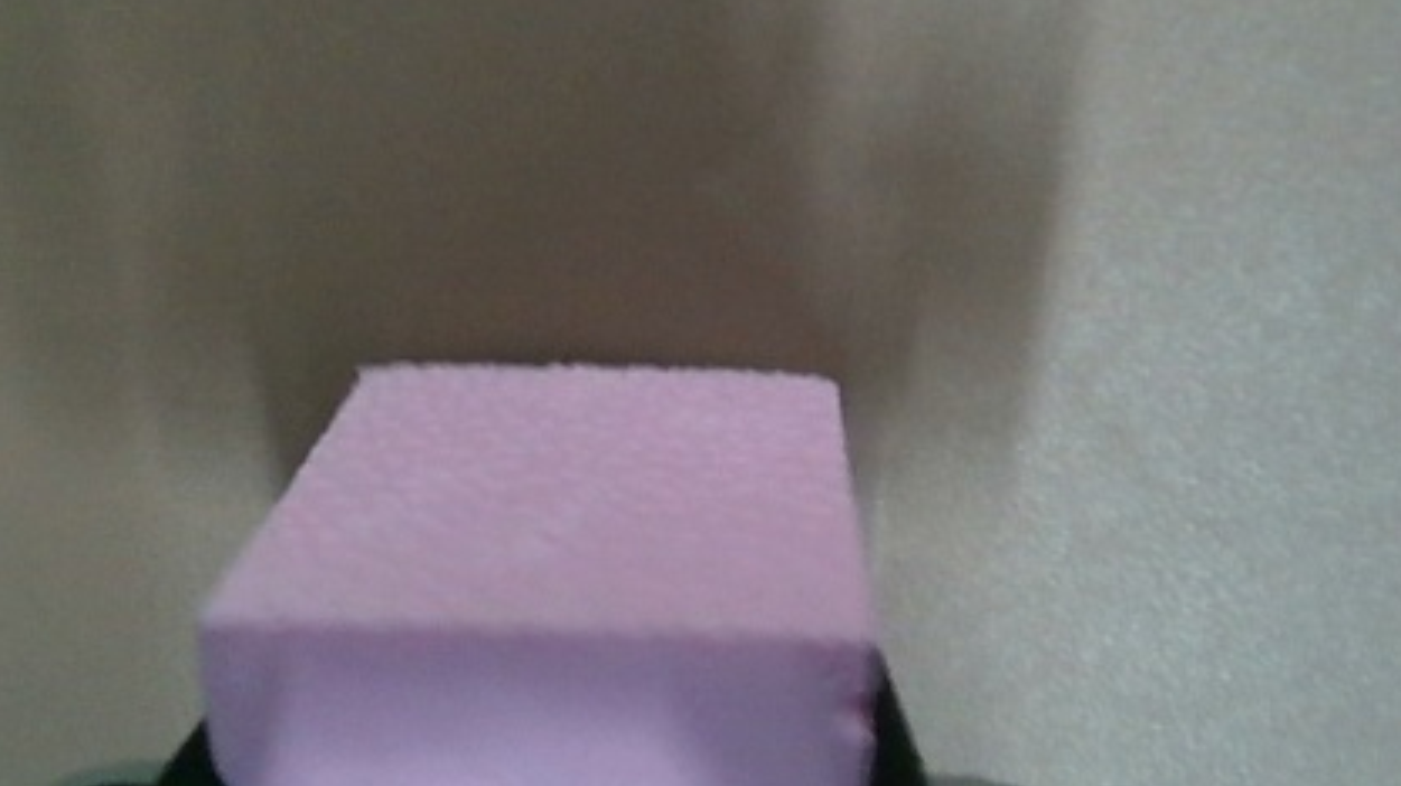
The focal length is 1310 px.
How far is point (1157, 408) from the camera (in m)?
0.16
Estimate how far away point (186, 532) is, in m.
0.18
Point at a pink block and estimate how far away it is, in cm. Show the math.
Pixel: (542, 636)
Edge pixels: (209, 703), (868, 703)
Apparent size = 868 - 209 = 659 px
Physical size ≈ 6.0 cm
Distance from the camera = focal length × physical size / apparent size = 1310 × 6.0 / 659 = 11.9 cm
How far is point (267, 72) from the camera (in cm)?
16.4
